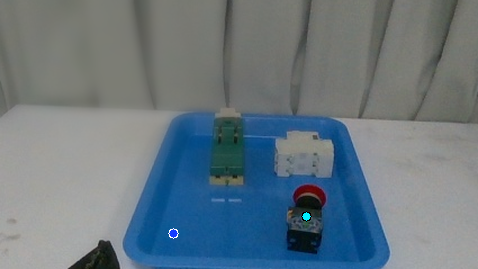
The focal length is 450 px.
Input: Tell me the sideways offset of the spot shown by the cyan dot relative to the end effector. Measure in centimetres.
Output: Right: 5.0 cm.
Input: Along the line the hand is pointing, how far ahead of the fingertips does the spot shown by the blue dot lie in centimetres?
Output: ~31.2 cm.
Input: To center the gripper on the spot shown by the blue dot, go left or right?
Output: Left.
